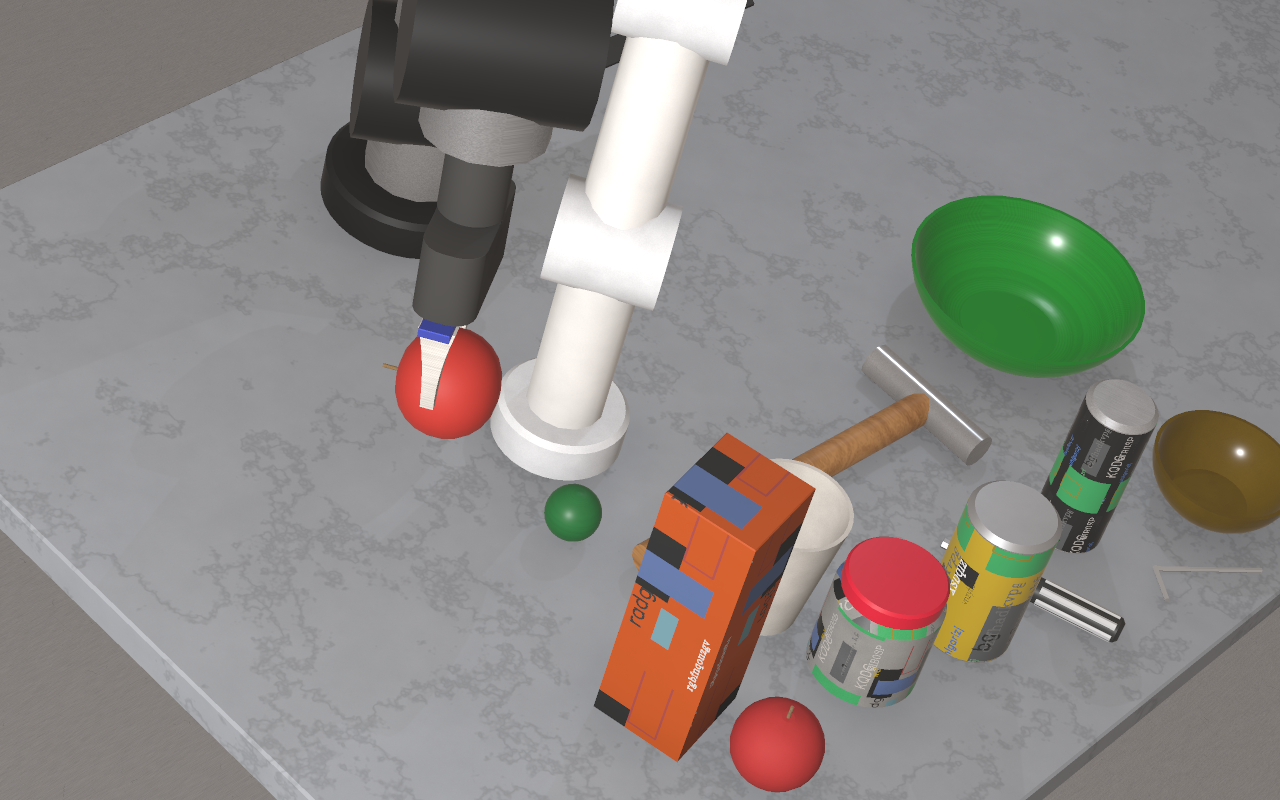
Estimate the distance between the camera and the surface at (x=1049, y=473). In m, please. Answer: 2.23 metres.
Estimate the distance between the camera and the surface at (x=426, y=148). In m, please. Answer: 2.26 metres.
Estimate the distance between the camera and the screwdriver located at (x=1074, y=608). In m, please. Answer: 2.18 metres.
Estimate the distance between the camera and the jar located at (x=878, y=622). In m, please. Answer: 2.04 metres.
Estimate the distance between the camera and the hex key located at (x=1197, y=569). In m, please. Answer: 2.26 metres.
